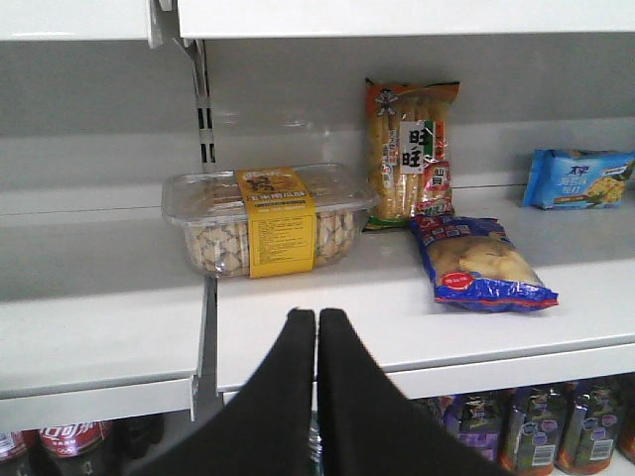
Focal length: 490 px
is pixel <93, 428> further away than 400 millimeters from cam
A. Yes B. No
A
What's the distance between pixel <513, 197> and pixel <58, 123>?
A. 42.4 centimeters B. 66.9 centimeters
B
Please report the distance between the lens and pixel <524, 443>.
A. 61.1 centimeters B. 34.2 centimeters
A
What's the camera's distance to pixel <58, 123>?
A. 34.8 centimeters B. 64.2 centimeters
B
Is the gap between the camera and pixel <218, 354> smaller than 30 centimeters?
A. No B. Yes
A
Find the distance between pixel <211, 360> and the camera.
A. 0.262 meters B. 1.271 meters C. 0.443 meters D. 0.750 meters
C
